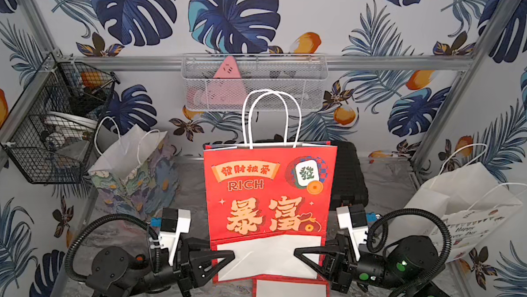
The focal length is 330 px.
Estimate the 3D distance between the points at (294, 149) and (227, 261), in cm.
22.6
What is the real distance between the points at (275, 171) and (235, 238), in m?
0.14
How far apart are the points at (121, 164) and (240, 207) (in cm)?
52.9
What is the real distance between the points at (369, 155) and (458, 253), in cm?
47.7
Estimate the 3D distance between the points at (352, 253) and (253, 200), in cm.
20.0
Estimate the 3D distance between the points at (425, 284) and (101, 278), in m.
0.50
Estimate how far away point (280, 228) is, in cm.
59.1
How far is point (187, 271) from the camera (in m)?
0.54
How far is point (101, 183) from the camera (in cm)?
87.4
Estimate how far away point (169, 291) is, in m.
0.92
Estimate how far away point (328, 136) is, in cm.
120.7
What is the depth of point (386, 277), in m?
0.57
